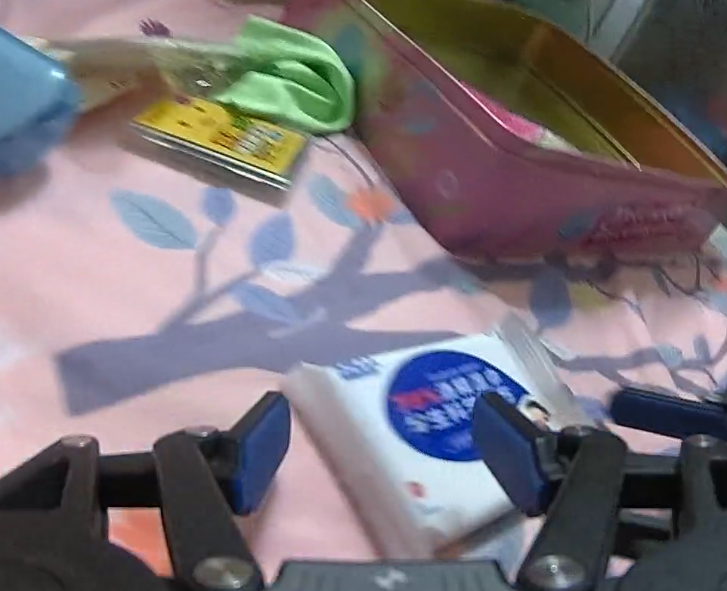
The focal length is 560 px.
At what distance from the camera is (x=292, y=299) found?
220 millimetres

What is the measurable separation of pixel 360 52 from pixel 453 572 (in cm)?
32.4

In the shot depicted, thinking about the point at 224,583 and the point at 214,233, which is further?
the point at 214,233

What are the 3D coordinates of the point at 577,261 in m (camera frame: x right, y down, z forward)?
(0.130, -0.020, 0.324)

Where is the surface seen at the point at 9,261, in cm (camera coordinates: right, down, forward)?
(-13.1, -1.1, 17.8)

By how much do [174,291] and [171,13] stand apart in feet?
0.923

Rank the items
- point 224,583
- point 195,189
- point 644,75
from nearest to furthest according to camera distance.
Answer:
1. point 224,583
2. point 195,189
3. point 644,75

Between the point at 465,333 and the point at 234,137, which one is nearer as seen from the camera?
the point at 465,333

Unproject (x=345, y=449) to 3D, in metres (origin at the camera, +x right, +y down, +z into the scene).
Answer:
(-0.006, 0.049, 0.174)

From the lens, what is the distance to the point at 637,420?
222 millimetres

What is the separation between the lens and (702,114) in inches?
24.50

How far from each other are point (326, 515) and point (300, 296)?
0.299 ft

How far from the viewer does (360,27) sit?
325 millimetres

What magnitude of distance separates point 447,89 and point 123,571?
0.851 feet

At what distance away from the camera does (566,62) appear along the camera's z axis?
54.2 centimetres

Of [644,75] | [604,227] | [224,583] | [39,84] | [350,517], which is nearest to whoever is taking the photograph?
[224,583]

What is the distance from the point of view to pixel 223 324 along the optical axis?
199mm

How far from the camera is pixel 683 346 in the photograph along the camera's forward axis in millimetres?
309

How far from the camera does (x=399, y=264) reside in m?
0.257

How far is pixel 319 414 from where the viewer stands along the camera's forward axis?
0.182m

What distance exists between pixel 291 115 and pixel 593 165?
0.538 feet

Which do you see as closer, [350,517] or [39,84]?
[350,517]

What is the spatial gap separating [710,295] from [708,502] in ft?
1.204
